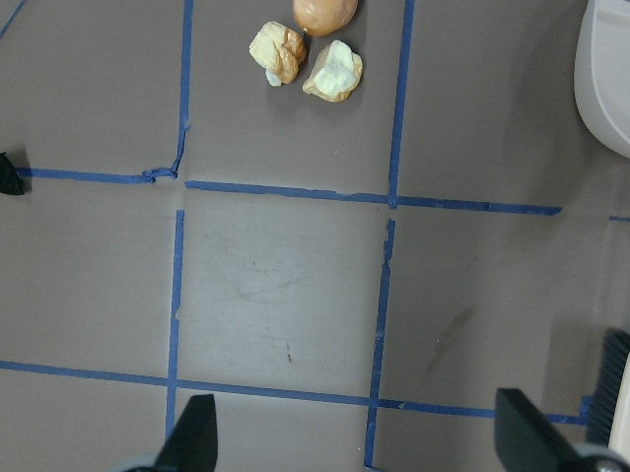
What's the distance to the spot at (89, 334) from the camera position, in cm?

55.0

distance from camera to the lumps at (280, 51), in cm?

46.2

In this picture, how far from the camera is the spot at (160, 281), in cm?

53.7

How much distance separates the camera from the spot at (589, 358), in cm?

51.4

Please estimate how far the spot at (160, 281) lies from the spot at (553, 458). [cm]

49.0

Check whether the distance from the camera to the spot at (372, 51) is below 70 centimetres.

yes

